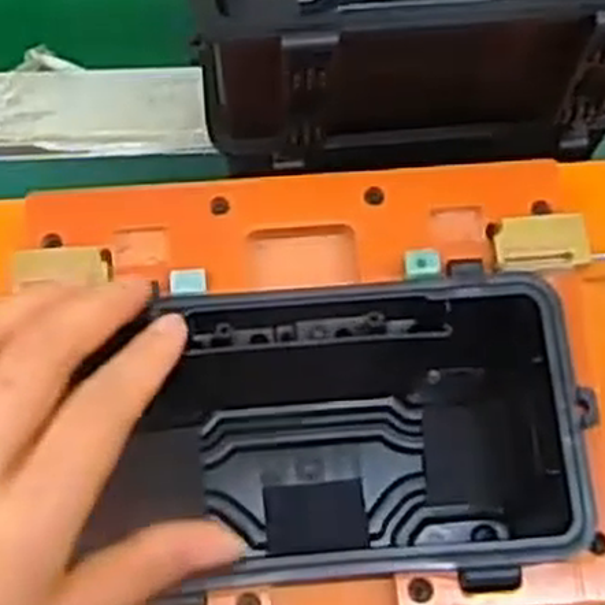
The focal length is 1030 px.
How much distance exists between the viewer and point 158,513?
15.67 inches

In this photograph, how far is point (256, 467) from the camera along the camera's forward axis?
41.4cm

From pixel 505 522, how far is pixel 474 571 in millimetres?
75

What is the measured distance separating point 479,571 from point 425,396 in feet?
0.334

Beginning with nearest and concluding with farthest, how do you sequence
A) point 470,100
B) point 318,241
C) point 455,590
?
1. point 455,590
2. point 318,241
3. point 470,100

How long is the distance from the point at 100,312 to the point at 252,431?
0.123 metres

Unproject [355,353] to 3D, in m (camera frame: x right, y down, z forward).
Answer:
(0.022, 0.021, 0.424)

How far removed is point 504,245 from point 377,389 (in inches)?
3.44

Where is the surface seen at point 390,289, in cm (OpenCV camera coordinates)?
(3.1, -0.4, 36.2)

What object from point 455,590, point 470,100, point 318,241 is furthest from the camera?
point 470,100

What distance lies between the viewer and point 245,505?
40.7 cm

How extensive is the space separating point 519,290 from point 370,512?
10.9 centimetres

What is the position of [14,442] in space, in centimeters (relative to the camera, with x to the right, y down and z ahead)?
(-7.8, 3.8, 27.6)

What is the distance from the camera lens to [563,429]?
1.132ft

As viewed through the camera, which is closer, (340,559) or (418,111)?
(340,559)

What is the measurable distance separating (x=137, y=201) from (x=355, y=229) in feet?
0.259

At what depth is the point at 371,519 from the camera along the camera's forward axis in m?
0.405

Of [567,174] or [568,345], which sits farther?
[567,174]

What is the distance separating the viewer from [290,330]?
0.373 meters

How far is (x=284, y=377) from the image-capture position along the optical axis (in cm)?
42.2

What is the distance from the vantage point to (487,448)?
0.412 metres

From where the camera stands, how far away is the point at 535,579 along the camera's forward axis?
0.331m

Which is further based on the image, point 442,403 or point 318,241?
point 442,403
